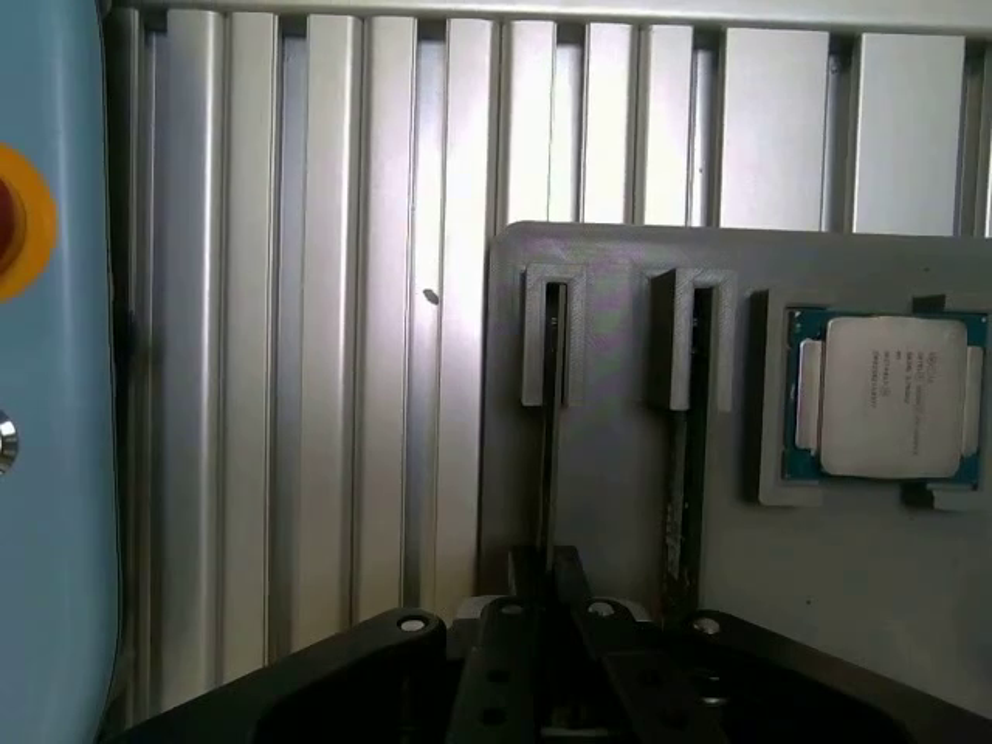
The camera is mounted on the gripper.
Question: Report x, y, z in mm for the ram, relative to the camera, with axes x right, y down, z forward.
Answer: (15, 24, 168)

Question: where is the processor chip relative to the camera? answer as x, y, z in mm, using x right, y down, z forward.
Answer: (101, 4, 158)

